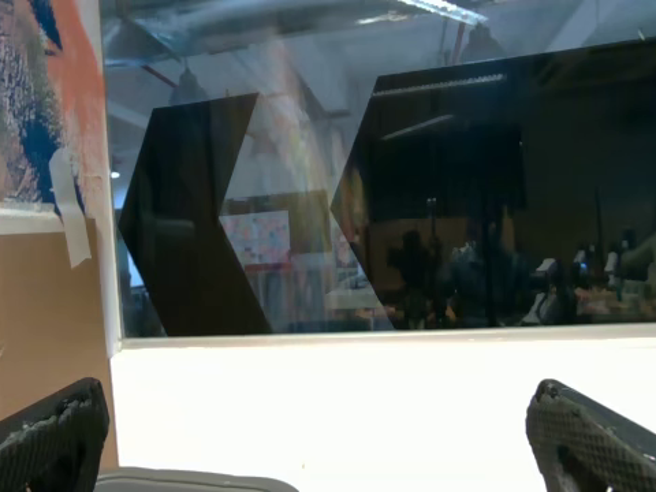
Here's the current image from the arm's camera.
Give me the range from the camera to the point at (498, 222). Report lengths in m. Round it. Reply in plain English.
From where the picture was taken, the point at (498, 222) is about 0.70 m away.
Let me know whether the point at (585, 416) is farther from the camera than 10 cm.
no
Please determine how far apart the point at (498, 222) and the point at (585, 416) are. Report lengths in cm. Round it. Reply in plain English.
The segment joining the point at (498, 222) and the point at (585, 416) has a length of 66 cm.
